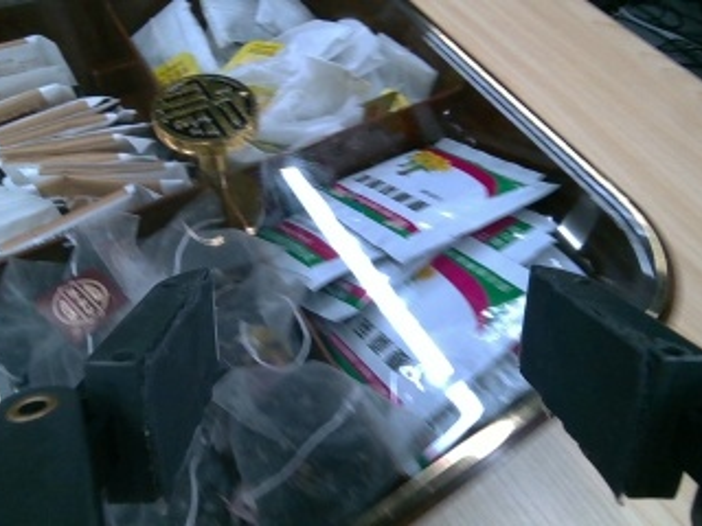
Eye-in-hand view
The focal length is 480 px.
(1) What distance separates point 233,174 from the camera?
Options: 17.4 cm | 27.1 cm | 42.2 cm | 65.6 cm
Solution: 17.4 cm
(2) What's the distance between the gold knob located at 205,112 and point 165,235?
Options: 6.2 cm | 9.3 cm | 2.8 cm | 4.2 cm
Solution: 4.2 cm
(3) I wonder if point 553,150 is further away from the camera than the gold knob located at 205,112.
Options: Yes | No
Solution: Yes
(4) In terms of distance from the camera, by what margin does point 165,235 exceed point 284,408?
Options: 1.2 cm | 2.5 cm | 5.1 cm
Solution: 2.5 cm
(5) Estimate how far point 284,408 lies from point 363,430 in the physical scene.
Solution: 2.2 cm
(6) Could you work out the distance between point 415,275 and point 167,428?
Options: 21.0 cm | 12.0 cm
Solution: 12.0 cm
(7) quick q: point 167,428 farther from cam than point 415,275?
Options: No | Yes
Solution: No
